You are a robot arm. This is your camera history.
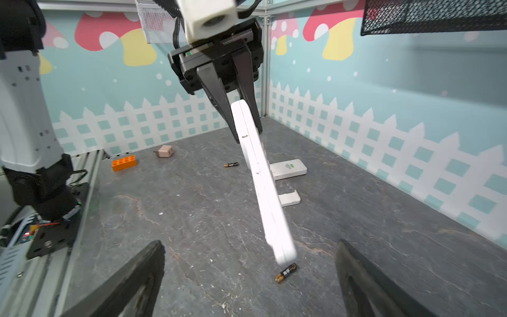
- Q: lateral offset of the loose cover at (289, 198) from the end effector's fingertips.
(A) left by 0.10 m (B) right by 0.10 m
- B
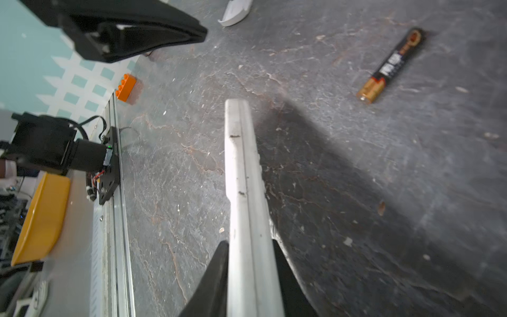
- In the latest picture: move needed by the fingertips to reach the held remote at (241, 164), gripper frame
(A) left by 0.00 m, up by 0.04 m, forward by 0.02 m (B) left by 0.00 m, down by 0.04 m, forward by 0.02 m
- A
